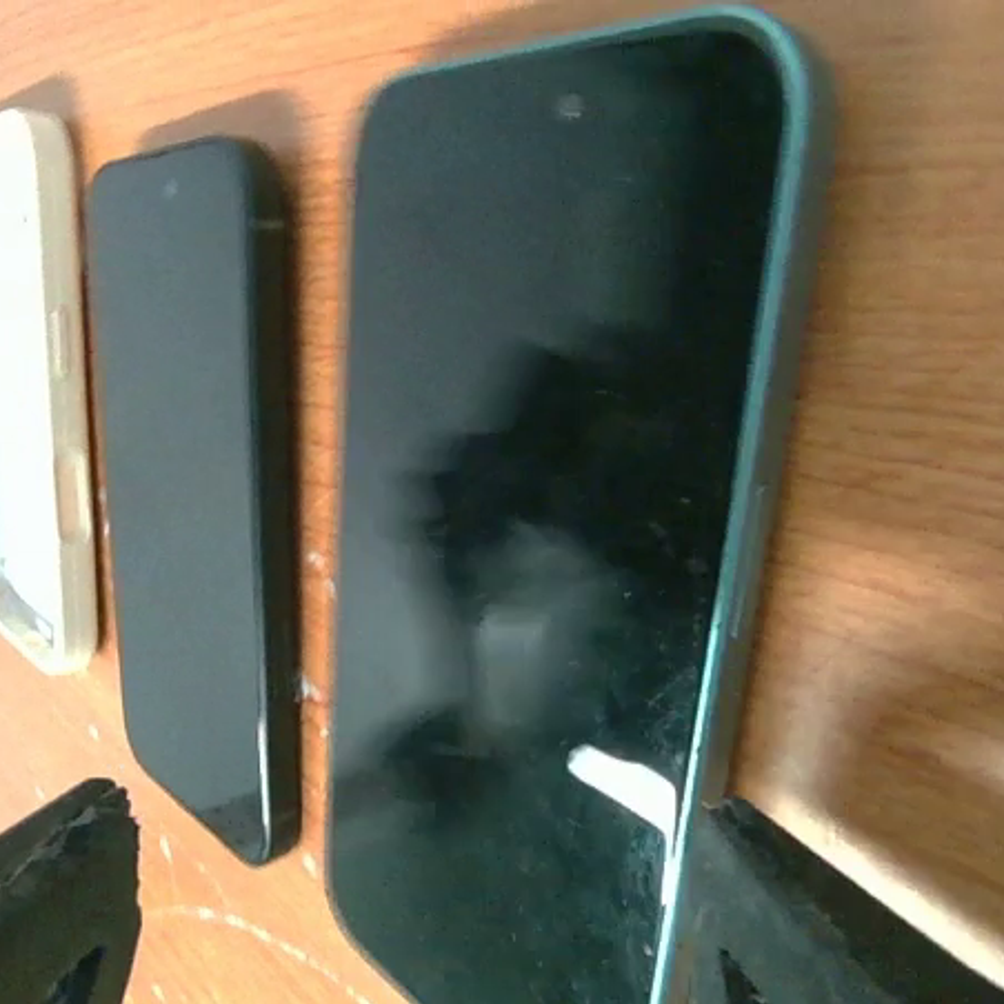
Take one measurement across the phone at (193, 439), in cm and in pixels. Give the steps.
Real span: about 14.5 cm
Endpoints: (185, 146), (205, 825)
Apparent span = sqrt((205 - 185)^2 + (825 - 146)^2) = 679 px
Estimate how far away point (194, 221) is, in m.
0.161
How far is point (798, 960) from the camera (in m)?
0.066
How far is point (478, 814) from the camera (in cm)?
12.9
